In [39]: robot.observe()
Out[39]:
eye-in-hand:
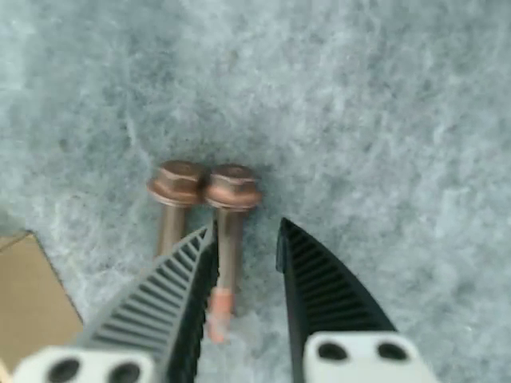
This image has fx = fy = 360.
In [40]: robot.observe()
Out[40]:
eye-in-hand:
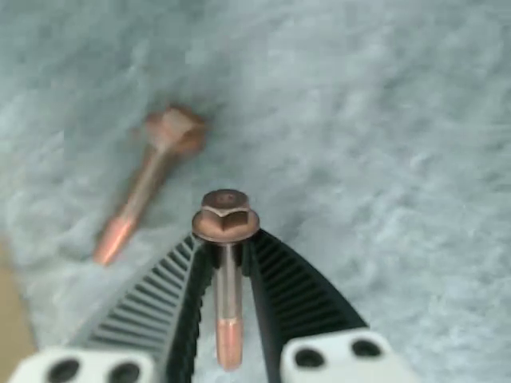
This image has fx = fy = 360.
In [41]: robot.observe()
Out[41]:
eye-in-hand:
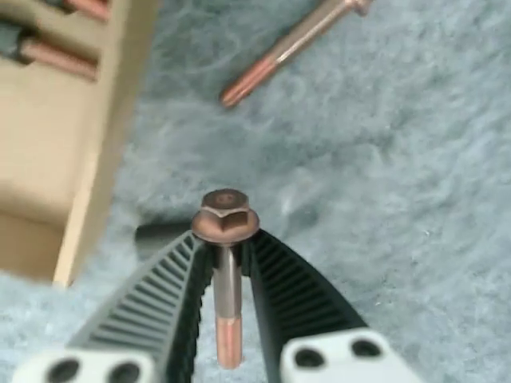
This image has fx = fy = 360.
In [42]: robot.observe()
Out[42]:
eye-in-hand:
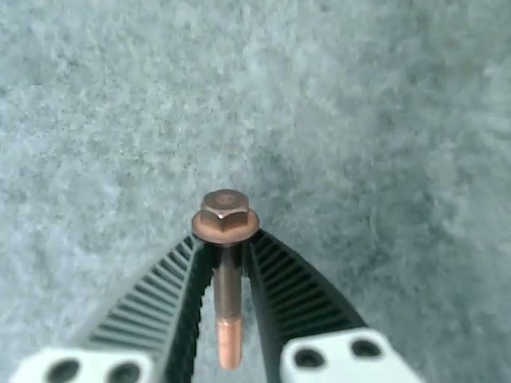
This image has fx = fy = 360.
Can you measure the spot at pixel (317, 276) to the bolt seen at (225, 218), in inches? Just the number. 1.3
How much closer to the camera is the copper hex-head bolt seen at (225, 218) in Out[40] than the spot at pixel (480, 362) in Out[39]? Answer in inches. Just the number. 1.5
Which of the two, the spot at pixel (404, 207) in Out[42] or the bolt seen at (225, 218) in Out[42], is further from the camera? spot at pixel (404, 207) in Out[42]
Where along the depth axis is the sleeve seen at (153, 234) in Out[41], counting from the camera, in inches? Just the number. 7.0
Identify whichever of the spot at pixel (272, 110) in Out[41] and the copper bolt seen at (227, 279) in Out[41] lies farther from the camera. spot at pixel (272, 110) in Out[41]
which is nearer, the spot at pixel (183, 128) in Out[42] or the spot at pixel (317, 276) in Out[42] spot at pixel (317, 276) in Out[42]
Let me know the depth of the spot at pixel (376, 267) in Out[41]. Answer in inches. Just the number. 7.4
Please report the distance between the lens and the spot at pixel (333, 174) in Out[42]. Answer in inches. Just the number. 5.8
